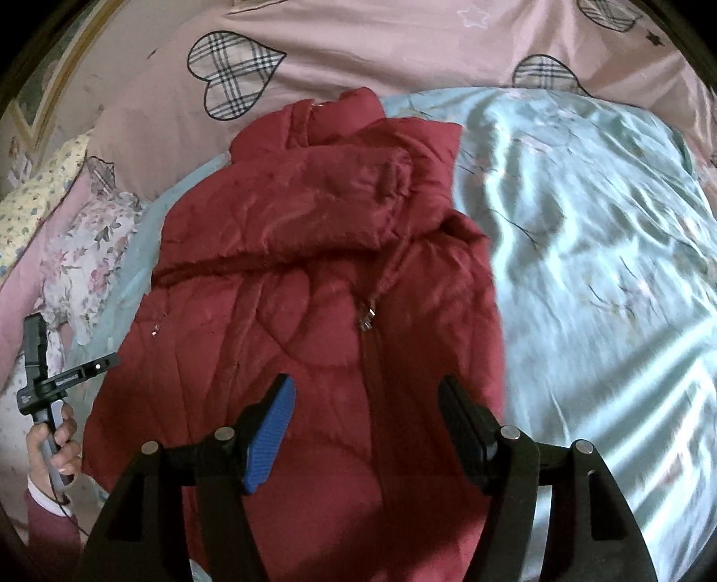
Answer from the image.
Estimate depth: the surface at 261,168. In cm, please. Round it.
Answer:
It's 28 cm away.
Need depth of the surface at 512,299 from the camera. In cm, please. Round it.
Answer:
I'd say 20 cm.
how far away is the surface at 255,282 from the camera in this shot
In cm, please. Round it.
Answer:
Approximately 28 cm.
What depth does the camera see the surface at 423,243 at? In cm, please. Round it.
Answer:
22 cm from the camera.
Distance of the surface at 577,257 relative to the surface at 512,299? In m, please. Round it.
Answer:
Best guess: 0.08 m.
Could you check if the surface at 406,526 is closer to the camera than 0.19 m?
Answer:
Yes
